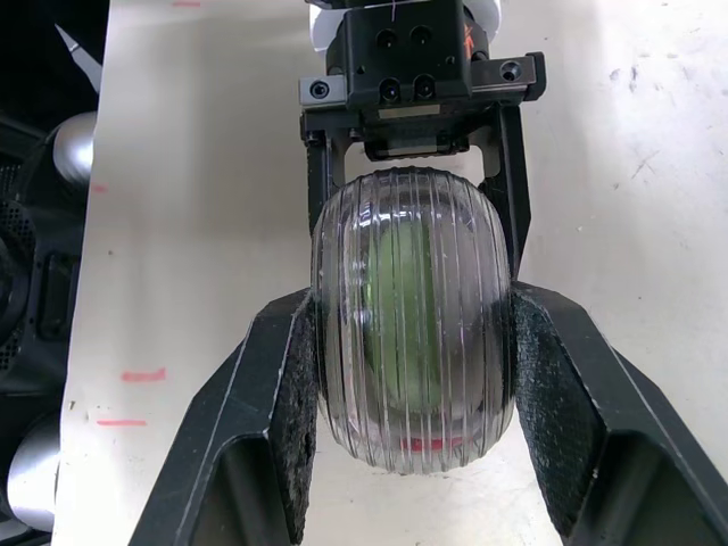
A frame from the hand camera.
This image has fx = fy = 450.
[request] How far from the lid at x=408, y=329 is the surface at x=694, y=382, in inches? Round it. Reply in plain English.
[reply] The surface at x=694, y=382 and the lid at x=408, y=329 are 6 inches apart.
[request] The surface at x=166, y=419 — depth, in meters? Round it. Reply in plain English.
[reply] In this image, the depth of the surface at x=166, y=419 is roughly 0.19 meters.
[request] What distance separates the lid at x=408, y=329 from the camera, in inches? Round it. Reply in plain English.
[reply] From where the picture was taken, the lid at x=408, y=329 is about 3 inches away.
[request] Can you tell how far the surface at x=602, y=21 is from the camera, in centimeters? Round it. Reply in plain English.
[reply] The surface at x=602, y=21 sits 21 centimeters from the camera.
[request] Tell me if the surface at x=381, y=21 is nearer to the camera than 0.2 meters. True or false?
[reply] True.
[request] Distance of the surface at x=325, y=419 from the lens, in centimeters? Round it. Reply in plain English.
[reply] The camera is separated from the surface at x=325, y=419 by 9 centimeters.
